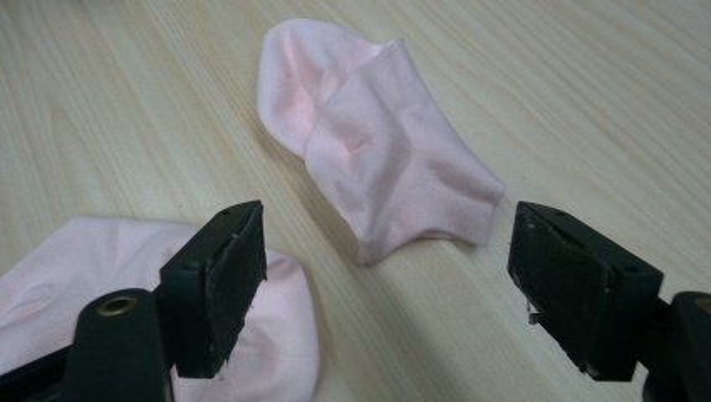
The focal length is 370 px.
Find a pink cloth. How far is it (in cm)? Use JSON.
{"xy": [346, 106], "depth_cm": 15.7}
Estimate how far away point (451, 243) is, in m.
0.16
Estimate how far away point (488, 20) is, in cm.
20.5
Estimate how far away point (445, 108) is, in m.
0.19
